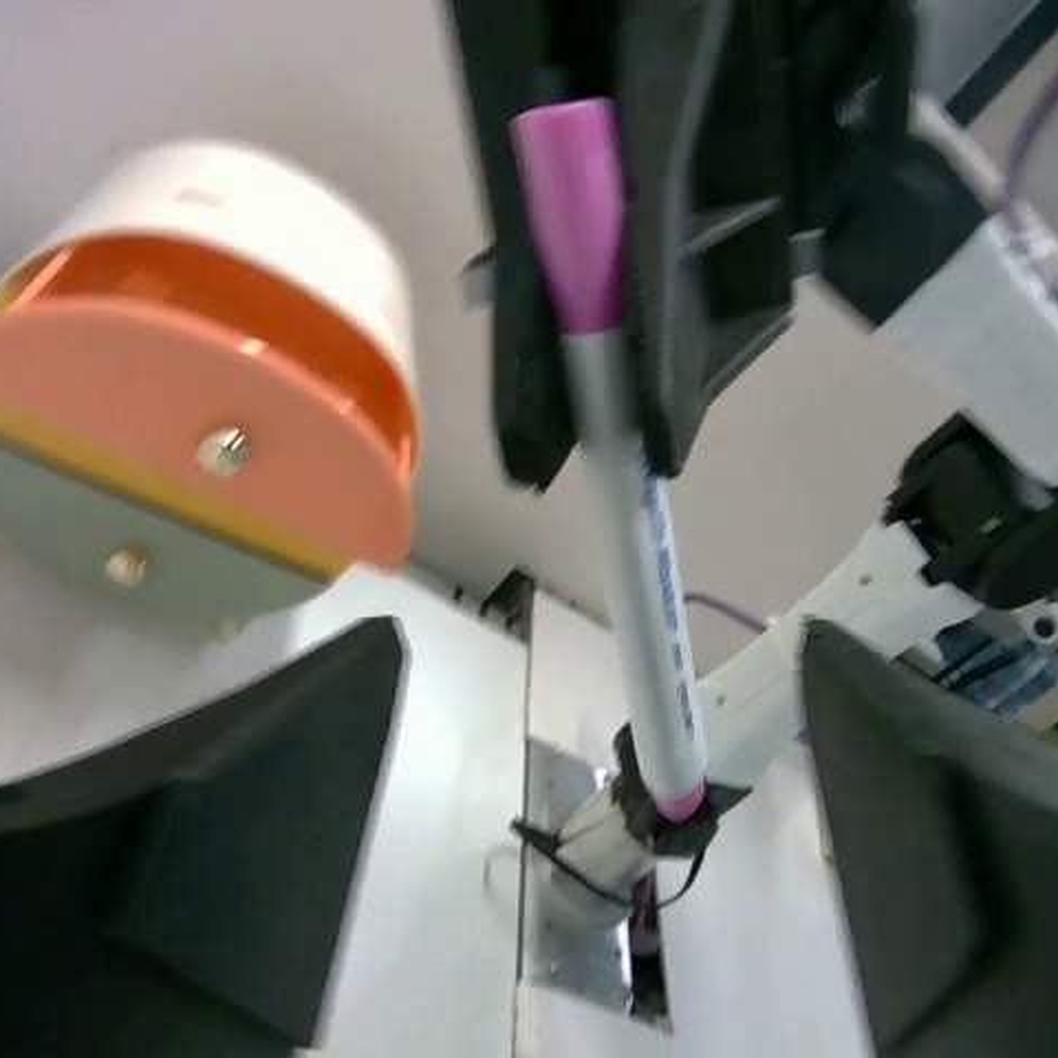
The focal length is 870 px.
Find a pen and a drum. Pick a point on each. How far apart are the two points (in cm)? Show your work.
Pen: pixel (633, 596), depth ~ 14.1 cm
Drum: pixel (203, 373), depth ~ 37.0 cm
Gap across the image ~ 20.0 cm
Depth gap = 37.0 - 14.1 = 22.9 cm
Straight-line distance = sqrt(gap across the image**2 + depth gap**2) = sqrt(20.0**2 + 22.9**2) = 30.4 cm
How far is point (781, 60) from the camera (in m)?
0.178
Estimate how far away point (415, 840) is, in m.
0.567
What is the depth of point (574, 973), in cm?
57.2
